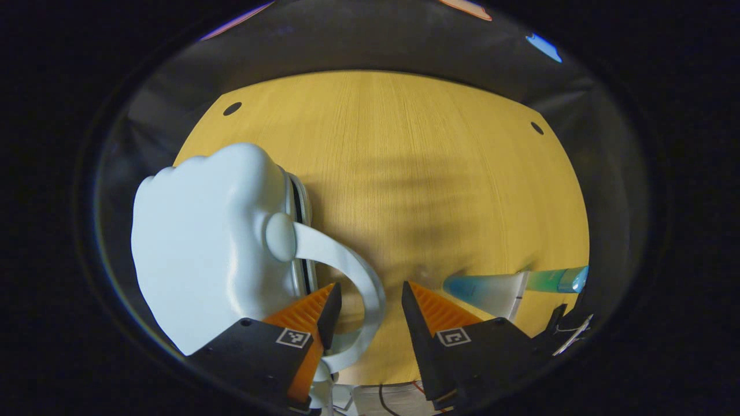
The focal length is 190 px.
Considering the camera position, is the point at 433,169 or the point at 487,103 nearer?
the point at 433,169

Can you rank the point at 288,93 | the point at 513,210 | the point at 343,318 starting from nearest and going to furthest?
the point at 343,318, the point at 513,210, the point at 288,93

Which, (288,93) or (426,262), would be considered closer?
(426,262)

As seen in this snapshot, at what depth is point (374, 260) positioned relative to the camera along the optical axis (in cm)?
22.5

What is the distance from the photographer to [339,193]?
247mm

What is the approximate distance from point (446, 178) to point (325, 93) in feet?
1.017

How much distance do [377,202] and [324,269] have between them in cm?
12.1

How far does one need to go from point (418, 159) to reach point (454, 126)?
0.125 meters

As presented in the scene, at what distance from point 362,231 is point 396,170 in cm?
11.1

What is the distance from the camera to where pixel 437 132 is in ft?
0.927

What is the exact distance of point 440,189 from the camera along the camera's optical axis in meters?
0.254

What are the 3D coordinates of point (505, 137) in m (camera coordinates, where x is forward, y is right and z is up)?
(0.292, 0.294, 0.185)

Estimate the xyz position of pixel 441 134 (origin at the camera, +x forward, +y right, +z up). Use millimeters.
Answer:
(281, 124, 153)

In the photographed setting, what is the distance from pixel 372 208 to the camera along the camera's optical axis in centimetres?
24.4

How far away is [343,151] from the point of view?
0.875 ft

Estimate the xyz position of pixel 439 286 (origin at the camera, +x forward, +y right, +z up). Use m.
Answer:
(0.219, 0.092, -0.114)

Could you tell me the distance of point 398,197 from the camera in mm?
249

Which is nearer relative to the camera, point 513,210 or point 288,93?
point 513,210

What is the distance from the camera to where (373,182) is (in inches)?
9.99

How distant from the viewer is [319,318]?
0.083m

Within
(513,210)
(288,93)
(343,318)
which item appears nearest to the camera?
(343,318)

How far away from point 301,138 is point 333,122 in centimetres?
6.4

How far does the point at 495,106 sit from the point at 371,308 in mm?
548
